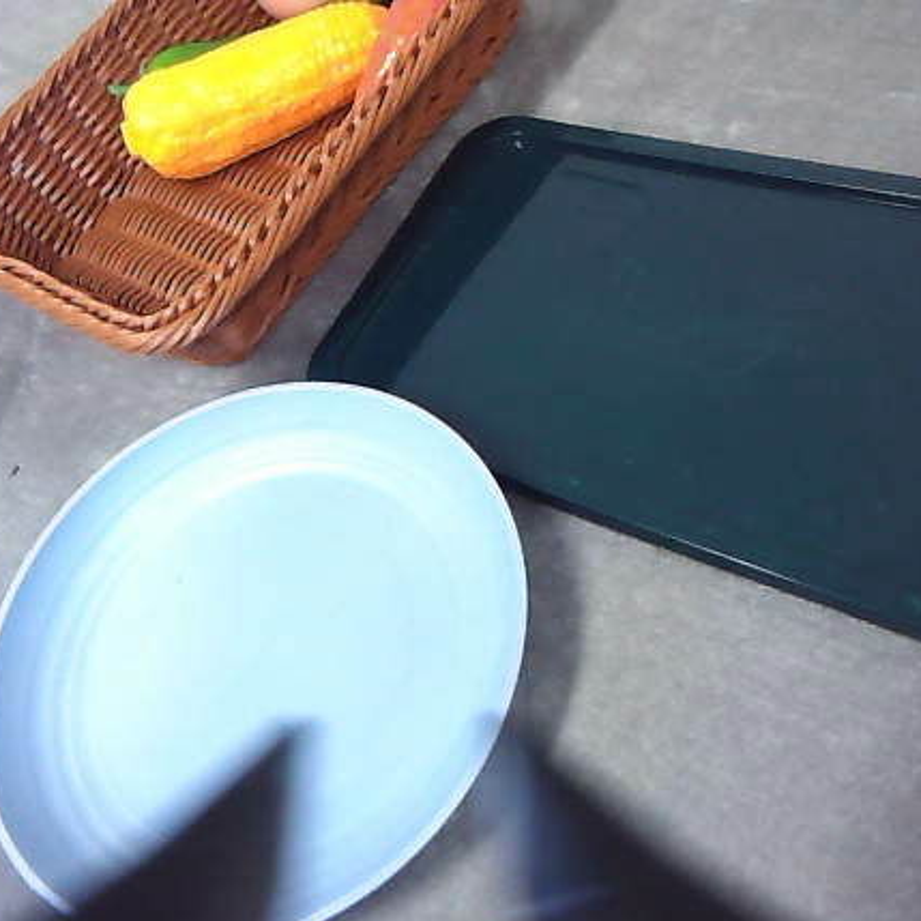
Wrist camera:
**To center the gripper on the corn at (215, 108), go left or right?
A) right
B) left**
B)

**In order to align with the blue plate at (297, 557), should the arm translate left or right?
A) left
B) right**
A)

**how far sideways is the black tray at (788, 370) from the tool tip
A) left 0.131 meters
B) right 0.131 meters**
B)

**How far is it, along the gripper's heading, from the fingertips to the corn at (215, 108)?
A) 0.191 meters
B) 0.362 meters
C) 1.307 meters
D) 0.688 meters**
B)

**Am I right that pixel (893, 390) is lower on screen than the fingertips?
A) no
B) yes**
A)

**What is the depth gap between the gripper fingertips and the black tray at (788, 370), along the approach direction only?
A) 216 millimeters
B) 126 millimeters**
A)

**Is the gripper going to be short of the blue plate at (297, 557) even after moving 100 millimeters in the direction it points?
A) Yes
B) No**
A)

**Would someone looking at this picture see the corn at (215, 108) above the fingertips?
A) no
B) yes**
B)

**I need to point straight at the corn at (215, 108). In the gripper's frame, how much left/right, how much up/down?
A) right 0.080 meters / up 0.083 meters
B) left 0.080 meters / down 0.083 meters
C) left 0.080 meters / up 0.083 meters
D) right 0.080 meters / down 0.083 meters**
C)

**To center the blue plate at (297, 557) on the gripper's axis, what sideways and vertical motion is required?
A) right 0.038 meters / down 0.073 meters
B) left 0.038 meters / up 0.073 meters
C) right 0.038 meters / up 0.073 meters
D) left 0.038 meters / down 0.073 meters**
D)

